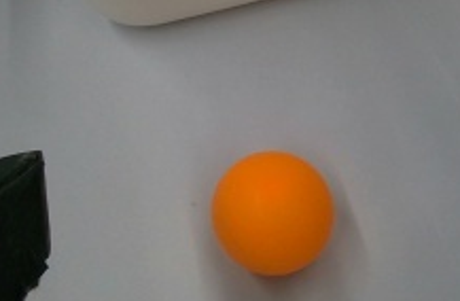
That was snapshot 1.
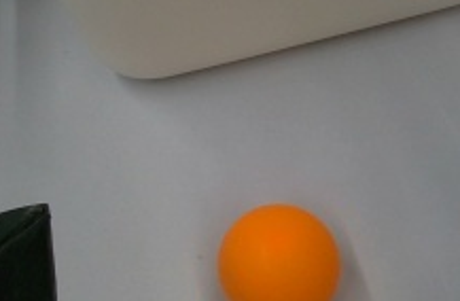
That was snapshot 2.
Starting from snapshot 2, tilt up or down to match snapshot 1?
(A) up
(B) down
(B)
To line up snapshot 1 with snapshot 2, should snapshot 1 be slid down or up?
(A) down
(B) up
(A)
